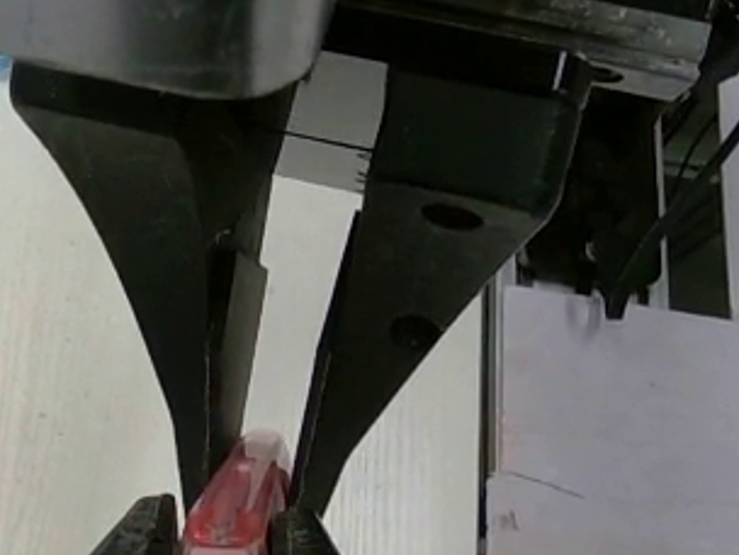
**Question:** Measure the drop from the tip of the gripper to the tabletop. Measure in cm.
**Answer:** 25.3

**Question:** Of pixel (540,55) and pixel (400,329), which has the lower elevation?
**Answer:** pixel (400,329)

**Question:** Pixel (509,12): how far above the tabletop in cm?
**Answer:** 31.8

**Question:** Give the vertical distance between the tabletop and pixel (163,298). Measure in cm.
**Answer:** 26.1

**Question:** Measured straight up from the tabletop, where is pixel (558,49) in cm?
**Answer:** 31.8

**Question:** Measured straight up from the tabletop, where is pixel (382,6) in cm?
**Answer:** 31.7

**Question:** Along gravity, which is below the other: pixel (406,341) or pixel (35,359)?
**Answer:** pixel (35,359)

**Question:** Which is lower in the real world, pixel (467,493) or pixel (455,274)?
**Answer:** pixel (467,493)

